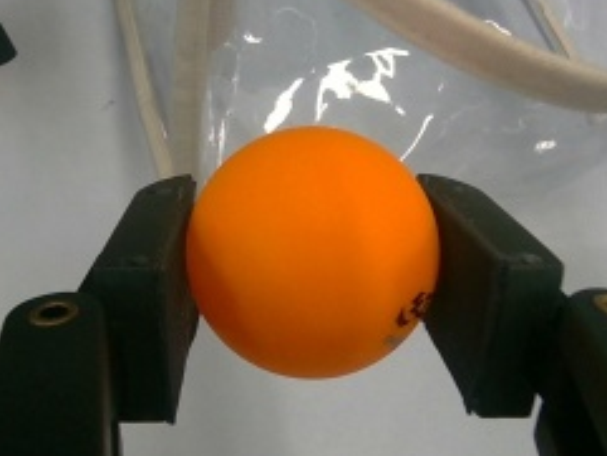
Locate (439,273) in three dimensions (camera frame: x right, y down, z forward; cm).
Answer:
(2.3, 0.8, 9.6)

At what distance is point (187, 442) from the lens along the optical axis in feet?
0.869

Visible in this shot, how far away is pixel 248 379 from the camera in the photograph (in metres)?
0.274

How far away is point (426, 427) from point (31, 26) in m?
0.338

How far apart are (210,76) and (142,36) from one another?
0.677 feet

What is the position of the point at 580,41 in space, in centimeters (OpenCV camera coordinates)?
(15.9, -10.8, 32.7)

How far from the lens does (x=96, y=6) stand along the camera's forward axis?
34.9 centimetres

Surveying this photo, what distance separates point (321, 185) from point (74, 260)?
0.807ft

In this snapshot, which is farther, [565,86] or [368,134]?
[368,134]

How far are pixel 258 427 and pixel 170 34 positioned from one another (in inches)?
9.64

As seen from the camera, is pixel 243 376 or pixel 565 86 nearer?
pixel 565 86

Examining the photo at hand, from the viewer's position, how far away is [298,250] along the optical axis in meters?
0.084

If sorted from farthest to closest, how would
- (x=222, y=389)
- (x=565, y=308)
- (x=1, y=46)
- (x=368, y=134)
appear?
(x=368, y=134) > (x=222, y=389) > (x=1, y=46) > (x=565, y=308)

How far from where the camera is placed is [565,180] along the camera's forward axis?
30.5 centimetres

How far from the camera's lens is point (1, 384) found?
58 mm

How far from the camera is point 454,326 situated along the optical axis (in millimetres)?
91

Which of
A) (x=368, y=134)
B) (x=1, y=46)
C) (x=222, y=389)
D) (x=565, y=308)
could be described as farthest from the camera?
(x=368, y=134)

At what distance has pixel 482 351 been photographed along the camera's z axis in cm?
8.2

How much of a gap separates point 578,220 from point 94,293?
283mm

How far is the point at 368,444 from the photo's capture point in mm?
264

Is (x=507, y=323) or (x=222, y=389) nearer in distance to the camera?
(x=507, y=323)

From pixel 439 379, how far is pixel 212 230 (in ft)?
0.705

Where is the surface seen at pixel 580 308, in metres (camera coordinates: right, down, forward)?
(0.036, 0.011, 0.074)
